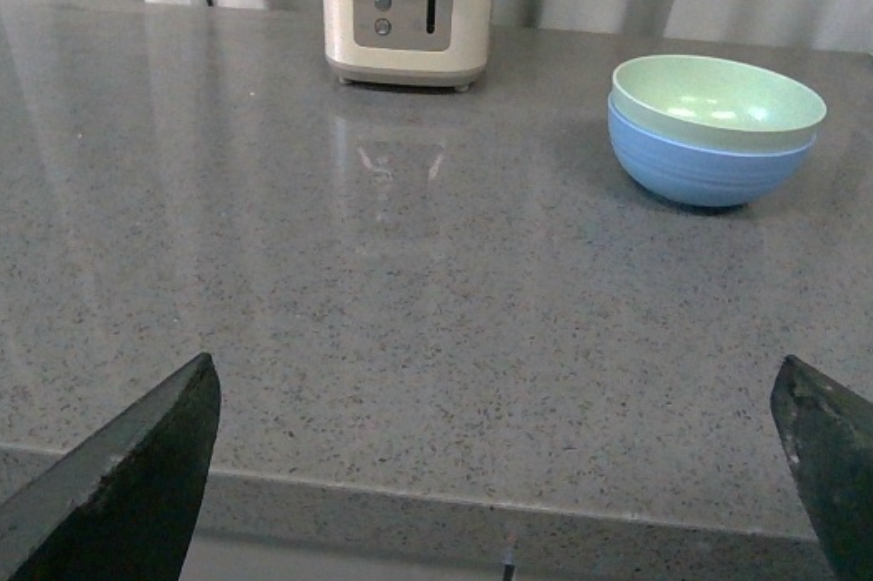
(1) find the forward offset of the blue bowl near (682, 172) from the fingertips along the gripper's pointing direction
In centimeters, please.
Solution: 30.2 centimeters ahead.
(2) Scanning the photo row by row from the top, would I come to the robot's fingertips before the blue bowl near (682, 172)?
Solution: Nope.
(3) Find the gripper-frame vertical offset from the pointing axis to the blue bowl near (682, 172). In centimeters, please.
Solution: Go 10.1 centimeters down.
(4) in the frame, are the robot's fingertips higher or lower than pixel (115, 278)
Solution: In the frame, the robot's fingertips appear lower than pixel (115, 278).
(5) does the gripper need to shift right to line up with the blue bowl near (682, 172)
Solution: yep
